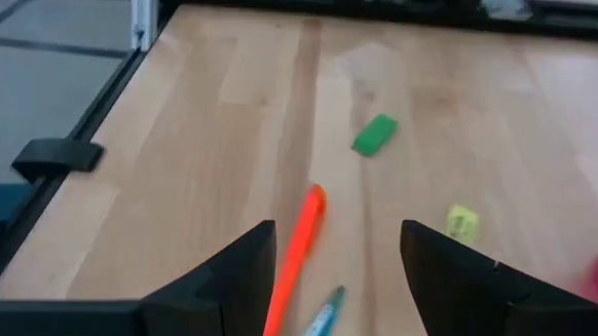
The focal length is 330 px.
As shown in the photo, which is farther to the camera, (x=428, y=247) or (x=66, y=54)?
(x=66, y=54)

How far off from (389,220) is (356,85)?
15.9cm

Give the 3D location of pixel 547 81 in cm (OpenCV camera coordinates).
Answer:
(27.5, -9.6, 36.2)

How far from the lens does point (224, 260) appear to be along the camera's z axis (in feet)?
0.244

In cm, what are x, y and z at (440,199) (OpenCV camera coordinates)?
(11.0, 2.5, 25.6)

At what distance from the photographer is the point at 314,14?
43.2 centimetres

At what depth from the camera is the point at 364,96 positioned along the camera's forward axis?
0.332 m

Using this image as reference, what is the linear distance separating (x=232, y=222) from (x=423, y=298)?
0.169 metres

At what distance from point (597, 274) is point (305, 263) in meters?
0.188

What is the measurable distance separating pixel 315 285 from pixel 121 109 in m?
0.236

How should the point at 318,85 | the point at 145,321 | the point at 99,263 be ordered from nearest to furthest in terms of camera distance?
the point at 145,321, the point at 99,263, the point at 318,85

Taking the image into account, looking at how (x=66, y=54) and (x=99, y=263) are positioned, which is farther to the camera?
(x=66, y=54)

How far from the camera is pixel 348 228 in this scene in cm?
23.6

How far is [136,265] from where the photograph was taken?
214mm

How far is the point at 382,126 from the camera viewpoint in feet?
0.974

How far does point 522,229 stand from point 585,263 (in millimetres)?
43

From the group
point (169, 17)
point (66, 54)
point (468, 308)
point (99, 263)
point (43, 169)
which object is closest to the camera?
point (468, 308)

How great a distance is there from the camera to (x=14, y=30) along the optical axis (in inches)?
66.58

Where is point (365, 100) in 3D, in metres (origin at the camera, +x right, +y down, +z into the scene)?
(0.066, -0.067, 0.329)

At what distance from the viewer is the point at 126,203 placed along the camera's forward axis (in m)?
0.243

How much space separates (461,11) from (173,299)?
47.8 centimetres

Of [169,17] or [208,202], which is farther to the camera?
[169,17]

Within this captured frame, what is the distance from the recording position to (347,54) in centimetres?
37.8
